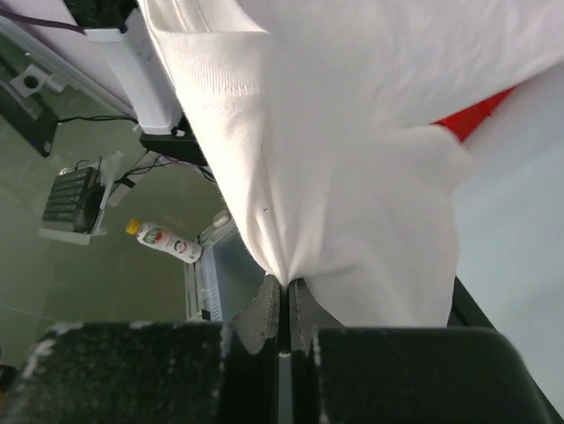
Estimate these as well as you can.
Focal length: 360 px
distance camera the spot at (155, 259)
Roughly 40.8 inches
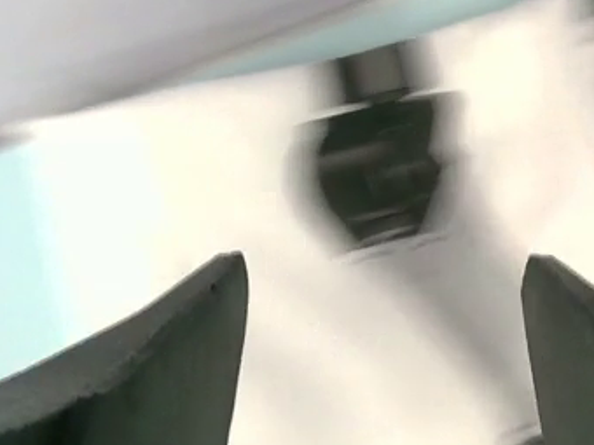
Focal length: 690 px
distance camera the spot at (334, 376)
Roughly 12.3 inches
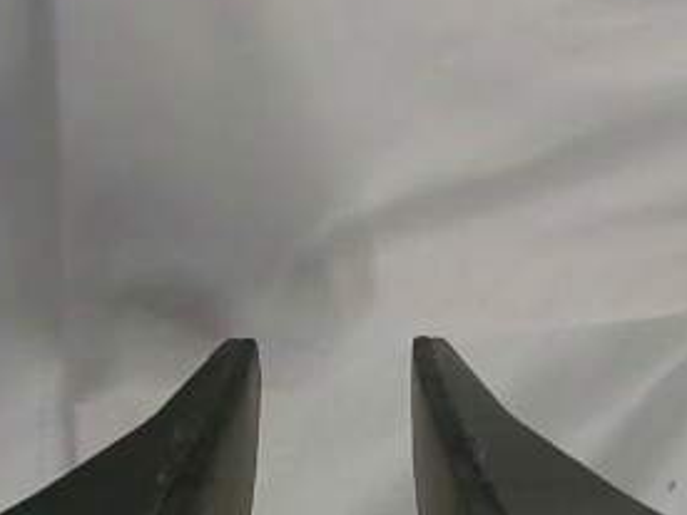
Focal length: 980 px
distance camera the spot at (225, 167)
Roughly 6.0 inches
